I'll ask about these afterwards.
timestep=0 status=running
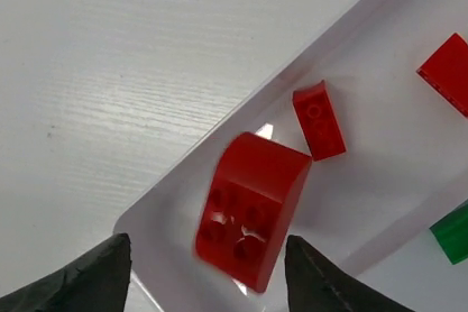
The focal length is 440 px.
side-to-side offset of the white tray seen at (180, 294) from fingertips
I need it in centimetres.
1.7 centimeters to the left
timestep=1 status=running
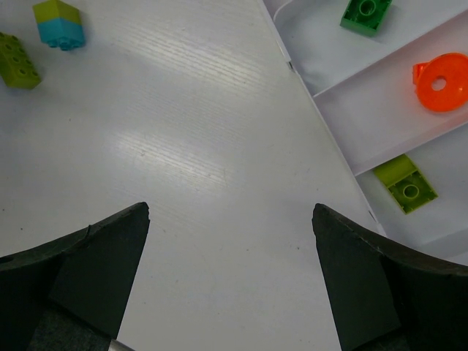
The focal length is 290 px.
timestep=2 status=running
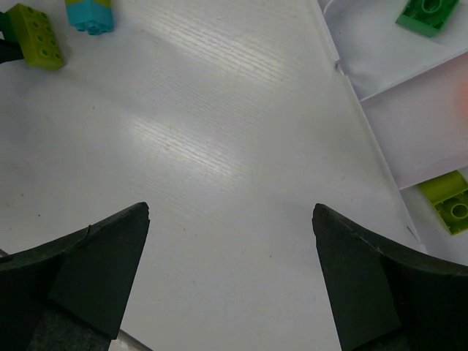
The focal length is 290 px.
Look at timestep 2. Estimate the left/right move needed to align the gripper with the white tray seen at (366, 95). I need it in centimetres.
11.7 centimeters to the right
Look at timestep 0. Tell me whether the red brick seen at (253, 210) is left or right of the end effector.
right
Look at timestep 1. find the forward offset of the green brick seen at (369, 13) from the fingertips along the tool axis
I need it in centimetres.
17.9 centimeters
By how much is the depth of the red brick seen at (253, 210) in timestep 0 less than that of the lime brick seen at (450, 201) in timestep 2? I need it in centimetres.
6.5 centimeters
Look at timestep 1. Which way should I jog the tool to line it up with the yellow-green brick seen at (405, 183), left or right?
right
